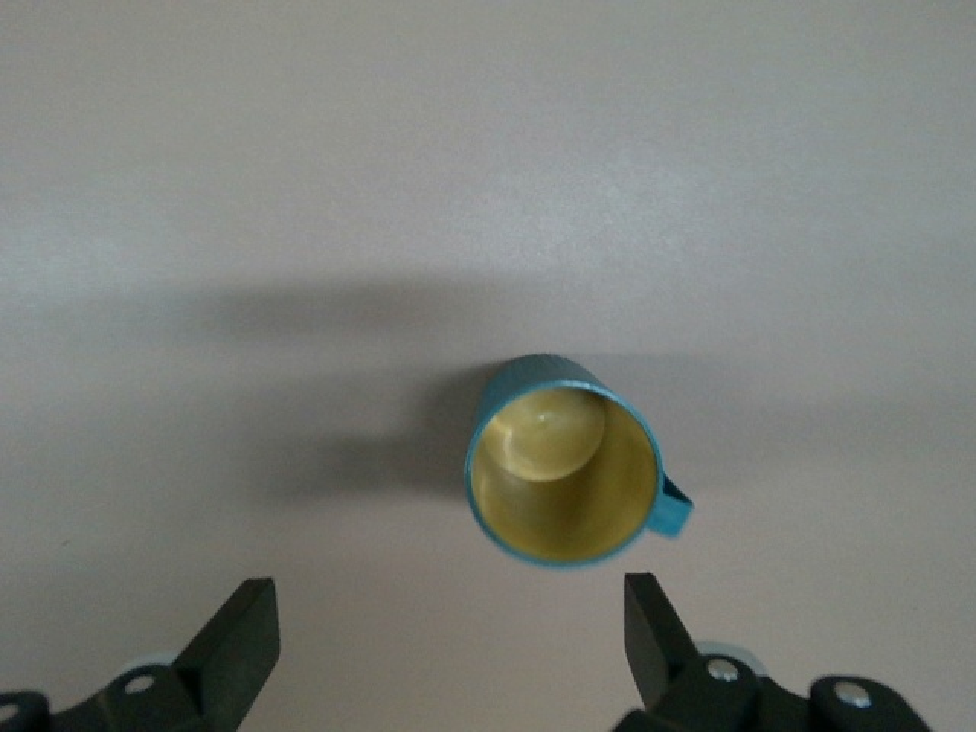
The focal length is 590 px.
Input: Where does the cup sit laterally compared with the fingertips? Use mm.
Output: 56 right
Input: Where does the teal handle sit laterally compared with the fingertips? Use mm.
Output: 99 right
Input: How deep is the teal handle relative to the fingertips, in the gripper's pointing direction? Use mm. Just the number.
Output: 116
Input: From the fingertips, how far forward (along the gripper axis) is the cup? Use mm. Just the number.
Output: 172
